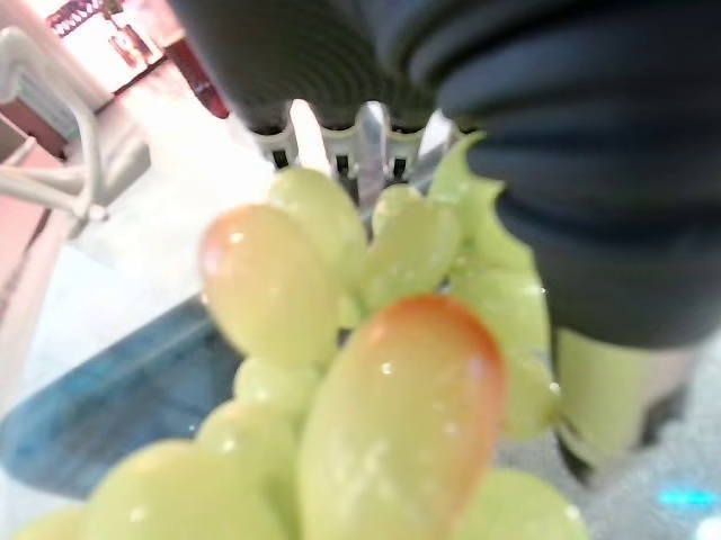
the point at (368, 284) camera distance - 4 inches
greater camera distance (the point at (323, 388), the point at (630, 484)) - the point at (630, 484)
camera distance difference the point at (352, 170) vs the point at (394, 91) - 2 inches
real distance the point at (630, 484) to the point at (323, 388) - 4 inches
